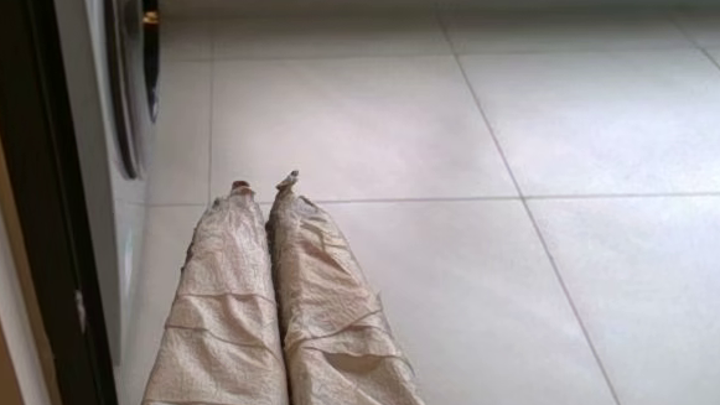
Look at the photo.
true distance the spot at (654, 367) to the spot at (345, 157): 0.678 meters
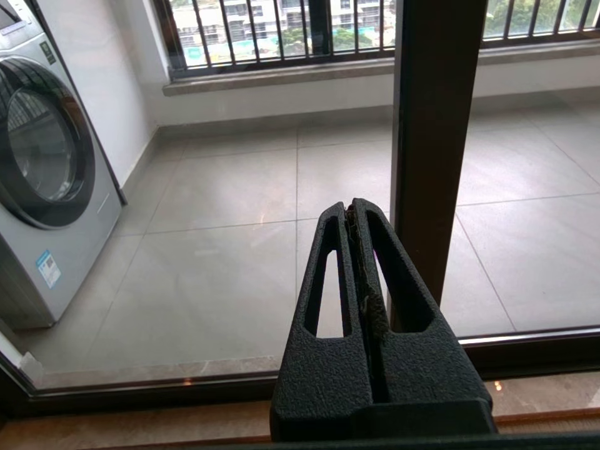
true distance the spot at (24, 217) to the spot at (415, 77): 1.056 meters
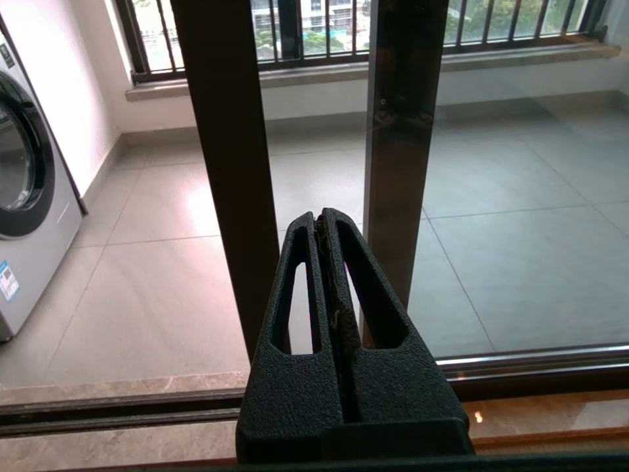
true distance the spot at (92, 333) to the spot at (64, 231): 0.400 meters
